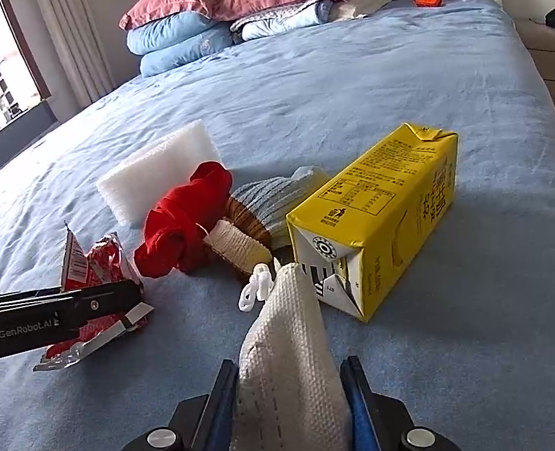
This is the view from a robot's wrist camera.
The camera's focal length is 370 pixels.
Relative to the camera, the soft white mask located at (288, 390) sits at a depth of 0.100 m.
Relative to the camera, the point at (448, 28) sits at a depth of 0.734 m.
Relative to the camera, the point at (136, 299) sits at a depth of 0.206 m.
